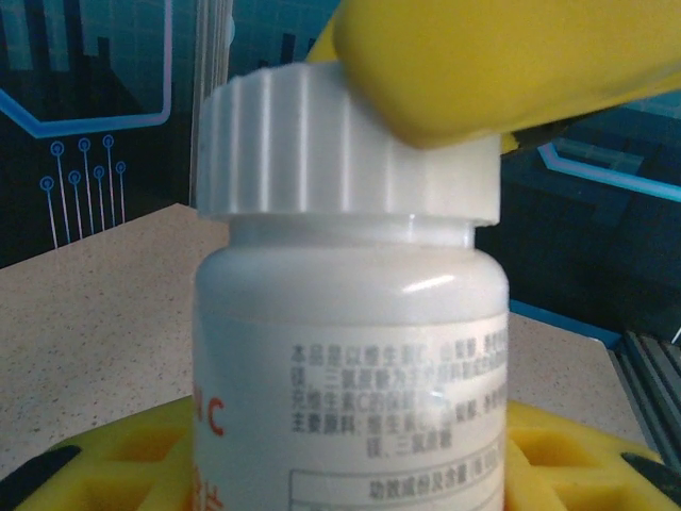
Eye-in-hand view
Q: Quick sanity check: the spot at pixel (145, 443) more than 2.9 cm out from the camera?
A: yes
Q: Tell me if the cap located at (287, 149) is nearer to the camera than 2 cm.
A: no
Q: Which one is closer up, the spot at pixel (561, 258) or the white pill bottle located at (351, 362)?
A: white pill bottle located at (351, 362)
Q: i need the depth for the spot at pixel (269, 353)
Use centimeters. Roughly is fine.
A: 5
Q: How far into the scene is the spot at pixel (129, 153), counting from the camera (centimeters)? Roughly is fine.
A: 59
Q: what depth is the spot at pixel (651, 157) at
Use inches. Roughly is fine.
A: 21
